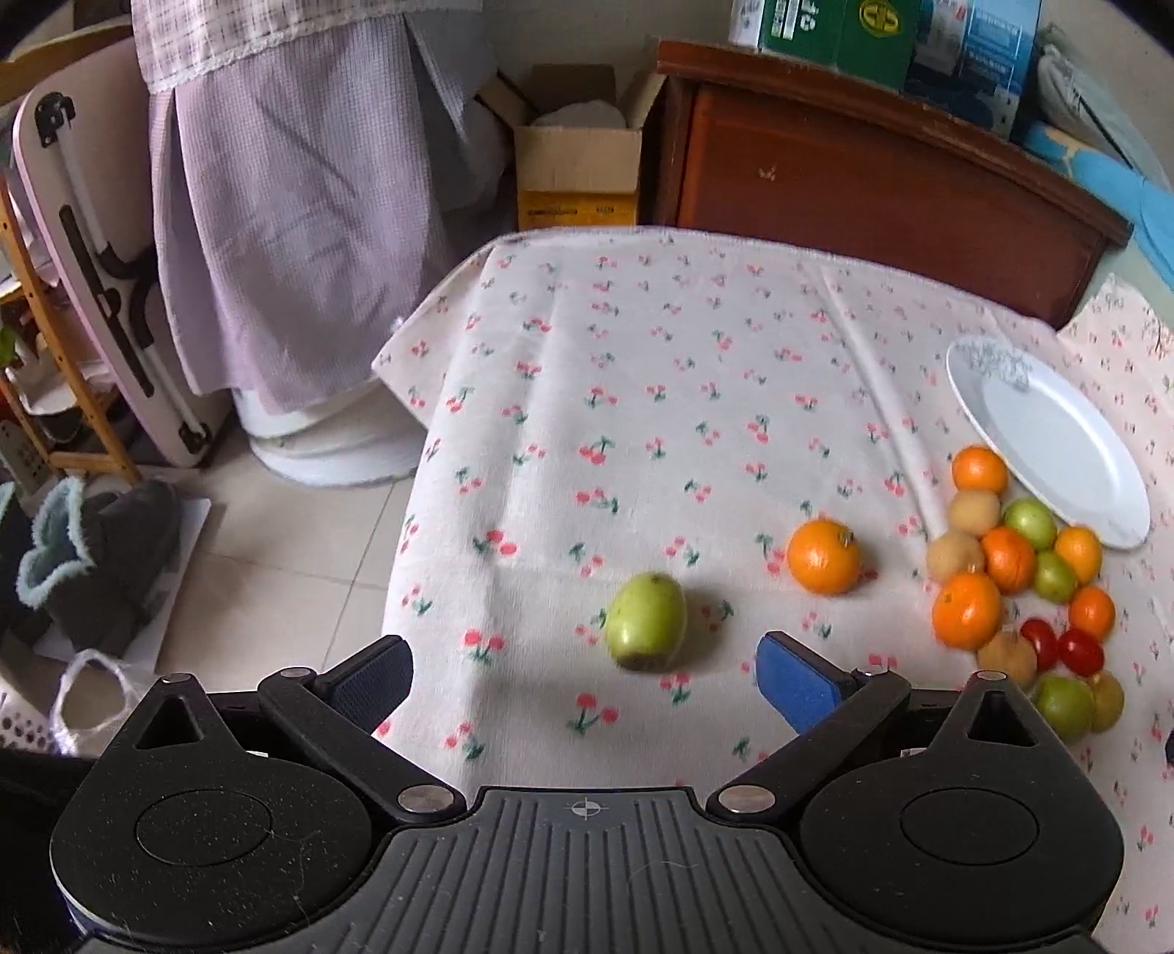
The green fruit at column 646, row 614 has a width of 3 centimetres.
